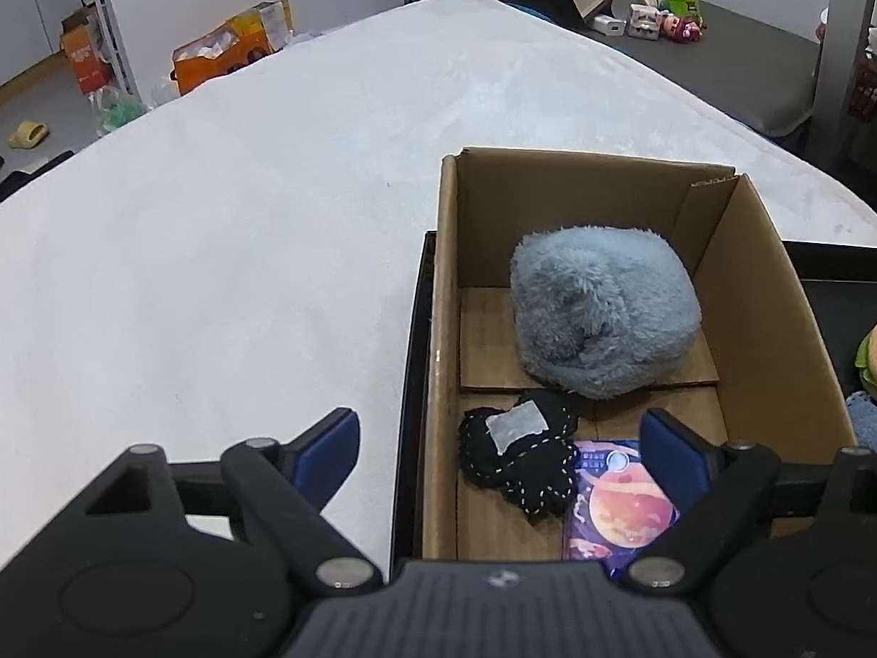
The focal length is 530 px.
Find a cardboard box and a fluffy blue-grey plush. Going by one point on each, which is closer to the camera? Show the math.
Cardboard box: pixel (448, 277), depth ≈ 19.5 cm
Fluffy blue-grey plush: pixel (600, 312), depth ≈ 21.8 cm
Comparison: 19.5 < 21.8
Closer: cardboard box
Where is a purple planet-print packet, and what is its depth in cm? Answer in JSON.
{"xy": [616, 510], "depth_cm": 20.4}
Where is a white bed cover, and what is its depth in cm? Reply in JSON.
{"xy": [221, 240], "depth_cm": 35.3}
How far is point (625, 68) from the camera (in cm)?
51.3
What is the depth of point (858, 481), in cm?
7.7
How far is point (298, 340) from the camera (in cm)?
29.9
